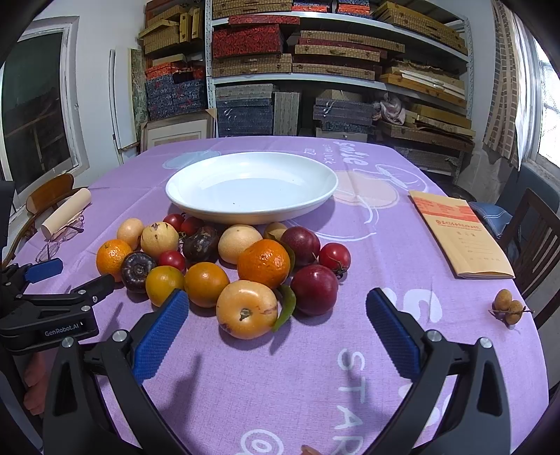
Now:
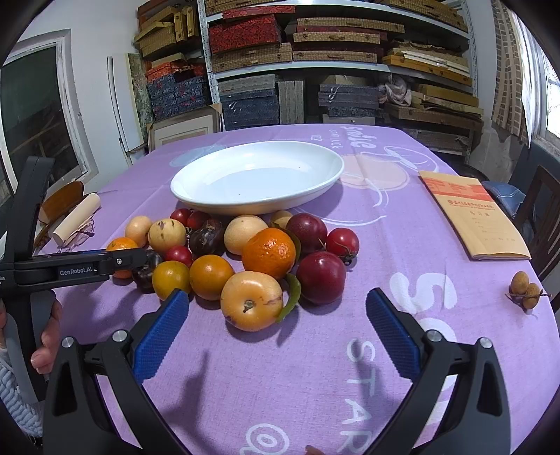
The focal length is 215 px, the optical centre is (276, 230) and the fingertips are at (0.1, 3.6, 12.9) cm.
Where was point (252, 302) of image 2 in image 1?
[248, 310]
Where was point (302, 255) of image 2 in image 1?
[297, 267]
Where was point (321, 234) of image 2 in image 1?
[314, 248]
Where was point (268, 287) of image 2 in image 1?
[265, 297]
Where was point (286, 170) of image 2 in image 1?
[280, 183]
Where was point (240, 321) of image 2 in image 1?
[236, 328]
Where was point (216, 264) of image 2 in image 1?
[212, 272]
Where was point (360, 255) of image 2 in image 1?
[351, 270]
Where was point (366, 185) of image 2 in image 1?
[357, 202]
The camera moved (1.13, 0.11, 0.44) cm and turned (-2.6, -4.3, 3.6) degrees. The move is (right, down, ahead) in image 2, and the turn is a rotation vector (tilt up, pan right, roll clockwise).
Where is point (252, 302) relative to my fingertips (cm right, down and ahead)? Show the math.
In image 1: (248, 310)
Lens distortion: small
With the camera's turn undone = (248, 310) rotated by (2.6, 4.3, -3.6) degrees = (269, 300)
Shift in x = 269 - 252 = 17 px
Pixels from centre = 269 - 276 = -7 px
Depth = (focal length * move right - pixels from centre * move ahead) / shift = (215 * 1.13 - (-7) * 0.44) / 17 = (242.95 - (-3.08)) / 17 = 246.03 / 17 = 14.5 cm
Right of the camera ≈ -1.7 cm
Down from the camera ≈ 5.0 cm
Offset = (right, down, depth) - fingertips = (-1.7, 5.0, 14.5) - (0.1, 3.6, 12.9) = (-1.8, 1.4, 1.6) cm
Between the fingers? maybe
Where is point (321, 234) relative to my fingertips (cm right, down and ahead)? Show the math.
In image 1: (314, 248)
Lens distortion: small
With the camera's turn undone = (314, 248) rotated by (2.6, 4.3, -3.6) degrees = (332, 235)
Shift in x = 332 - 321 = 11 px
Pixels from centre = 332 - 276 = 56 px
Depth = (focal length * move right - pixels from centre * move ahead) / shift = (215 * 1.13 - 56 * 0.44) / 11 = (242.95 - 24.64) / 11 = 218.31 / 11 = 19.8 cm
Right of the camera = (x - centre x) * depth / focal length = (321 - 276) * 19.8 / 215 = 4.1 cm
Down from the camera = (y - centre y) * depth / focal length = (234 - 230) * 19.8 / 215 = 0.4 cm
Offset = (right, down, depth) - fingertips = (4.1, 0.4, 19.8) - (0.1, 3.6, 12.9) = (4.0, -3.2, 6.9) cm
Between the fingers? no
